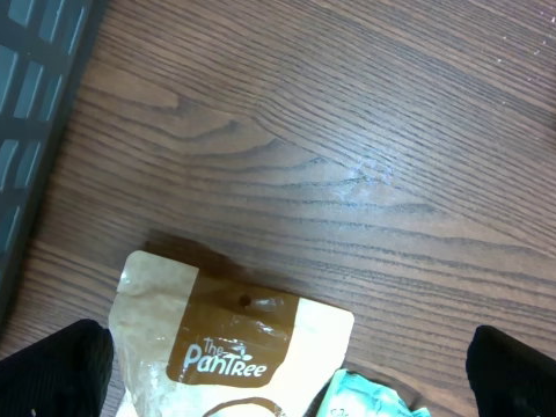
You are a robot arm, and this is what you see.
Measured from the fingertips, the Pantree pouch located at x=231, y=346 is 14.5 cm away.
